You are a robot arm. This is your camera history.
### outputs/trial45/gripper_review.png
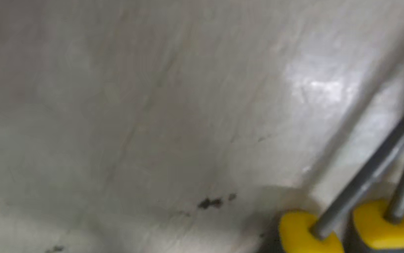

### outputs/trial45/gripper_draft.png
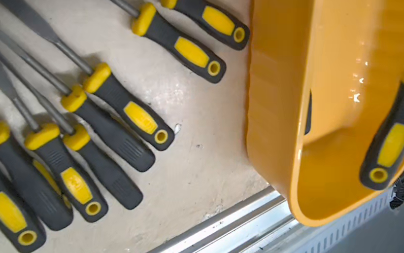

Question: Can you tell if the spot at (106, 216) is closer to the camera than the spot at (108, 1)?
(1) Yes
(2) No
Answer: 2

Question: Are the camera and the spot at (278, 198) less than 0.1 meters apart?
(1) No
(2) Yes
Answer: 1

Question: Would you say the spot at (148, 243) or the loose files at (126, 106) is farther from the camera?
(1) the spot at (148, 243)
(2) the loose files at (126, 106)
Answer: 1

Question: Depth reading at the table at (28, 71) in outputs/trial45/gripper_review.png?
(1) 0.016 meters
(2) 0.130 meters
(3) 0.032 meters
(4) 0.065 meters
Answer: 4

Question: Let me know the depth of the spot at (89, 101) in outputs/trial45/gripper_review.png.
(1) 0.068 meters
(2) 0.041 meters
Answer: 1

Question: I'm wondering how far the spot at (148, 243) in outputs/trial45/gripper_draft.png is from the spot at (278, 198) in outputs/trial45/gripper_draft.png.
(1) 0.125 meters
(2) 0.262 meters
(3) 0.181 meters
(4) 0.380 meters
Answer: 1

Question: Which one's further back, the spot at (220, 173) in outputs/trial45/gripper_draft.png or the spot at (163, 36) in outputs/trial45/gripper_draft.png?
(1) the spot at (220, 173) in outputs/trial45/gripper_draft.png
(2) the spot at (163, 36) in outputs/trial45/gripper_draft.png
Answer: 1

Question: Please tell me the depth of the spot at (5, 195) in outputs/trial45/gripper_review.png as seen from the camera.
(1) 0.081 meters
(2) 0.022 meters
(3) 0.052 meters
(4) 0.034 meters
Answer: 1

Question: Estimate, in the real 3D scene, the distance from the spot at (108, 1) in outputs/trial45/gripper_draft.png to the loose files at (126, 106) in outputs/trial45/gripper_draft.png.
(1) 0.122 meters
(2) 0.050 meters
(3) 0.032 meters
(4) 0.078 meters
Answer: 2

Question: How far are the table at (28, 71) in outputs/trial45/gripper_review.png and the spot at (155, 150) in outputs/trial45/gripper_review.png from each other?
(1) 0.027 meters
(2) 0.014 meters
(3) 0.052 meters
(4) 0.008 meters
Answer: 1

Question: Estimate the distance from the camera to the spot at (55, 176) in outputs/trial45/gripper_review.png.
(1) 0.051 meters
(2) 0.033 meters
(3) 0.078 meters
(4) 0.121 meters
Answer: 3

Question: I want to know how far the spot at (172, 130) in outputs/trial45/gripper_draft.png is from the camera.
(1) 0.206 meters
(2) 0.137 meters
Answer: 1

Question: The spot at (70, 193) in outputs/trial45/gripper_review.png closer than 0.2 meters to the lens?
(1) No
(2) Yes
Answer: 2

